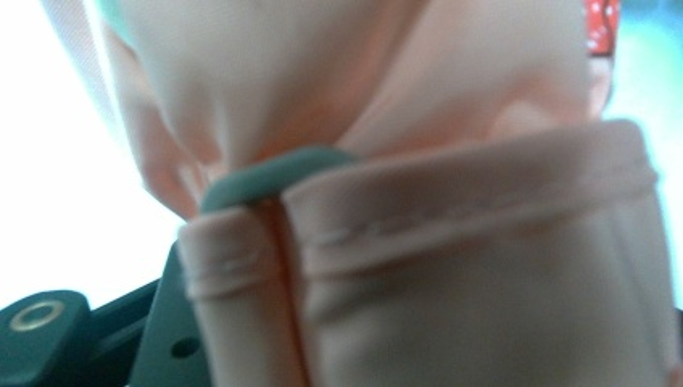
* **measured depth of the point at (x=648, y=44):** 189 mm.
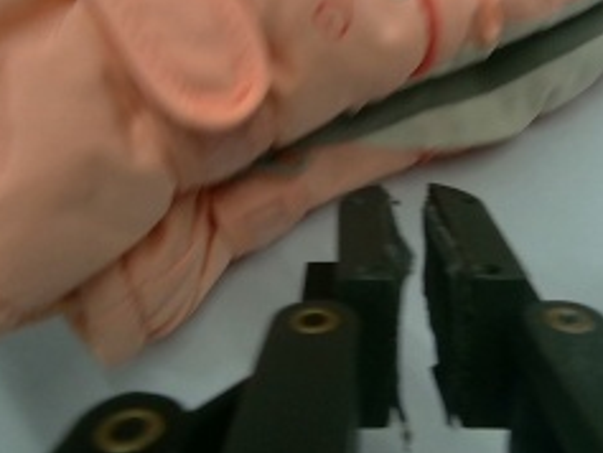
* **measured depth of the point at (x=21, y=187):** 119 mm.
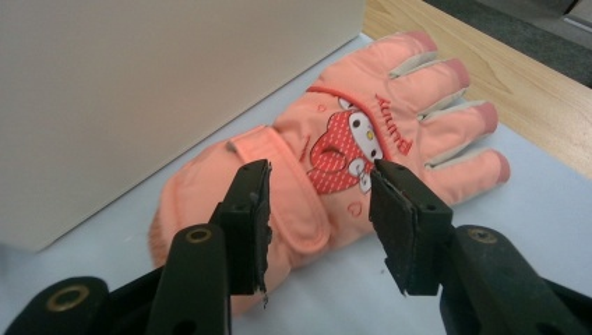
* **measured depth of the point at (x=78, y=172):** 165 mm.
